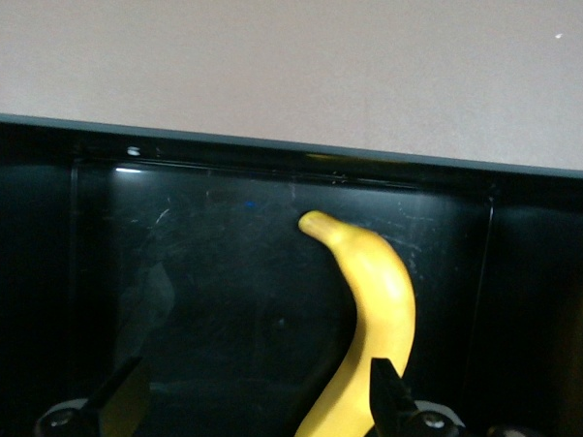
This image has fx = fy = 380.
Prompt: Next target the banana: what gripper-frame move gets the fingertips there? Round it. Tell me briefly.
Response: Move the gripper 5cm right, 7cm down and 8cm forward.

